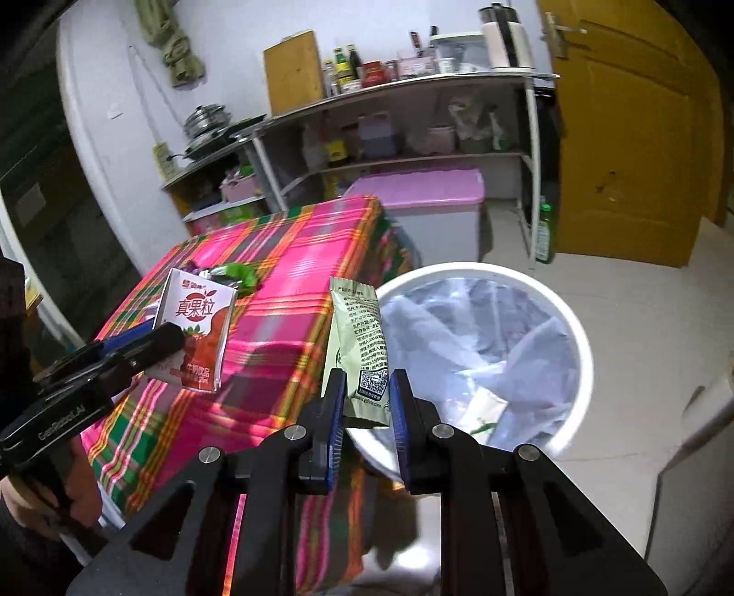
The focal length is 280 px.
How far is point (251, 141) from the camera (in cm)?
93.0
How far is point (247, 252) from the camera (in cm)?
44.9
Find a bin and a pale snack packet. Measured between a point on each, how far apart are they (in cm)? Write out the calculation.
Bin: at (464, 328), depth: about 35.5 cm
Pale snack packet: at (358, 350), depth: about 13.1 cm
Offset across the image: about 13.4 cm
Depth offset = 35.5 - 13.1 = 22.4 cm
Distance = sqrt(offset across the image^2 + depth offset^2) = sqrt(13.4^2 + 22.4^2) = 26.1 cm
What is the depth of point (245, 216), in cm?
128.3
